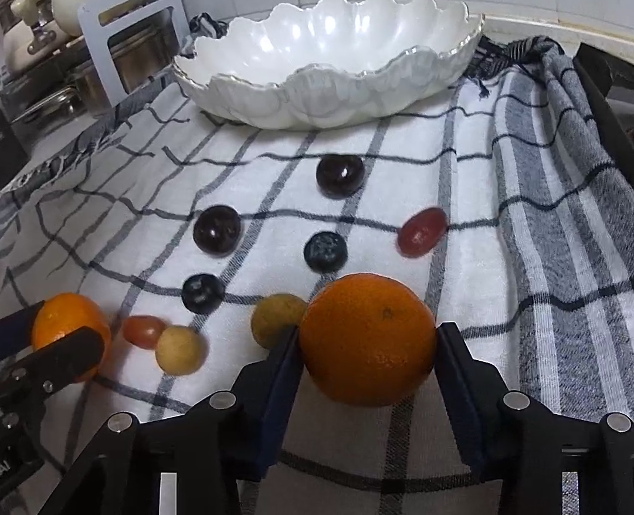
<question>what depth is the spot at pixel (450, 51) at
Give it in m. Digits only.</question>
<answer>0.20</answer>
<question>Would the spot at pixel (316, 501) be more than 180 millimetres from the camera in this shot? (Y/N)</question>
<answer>N</answer>
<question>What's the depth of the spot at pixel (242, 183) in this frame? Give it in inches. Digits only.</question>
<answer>10</answer>
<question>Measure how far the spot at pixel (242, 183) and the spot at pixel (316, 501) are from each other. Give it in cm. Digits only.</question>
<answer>20</answer>
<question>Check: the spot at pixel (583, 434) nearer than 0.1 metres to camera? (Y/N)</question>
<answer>Y</answer>
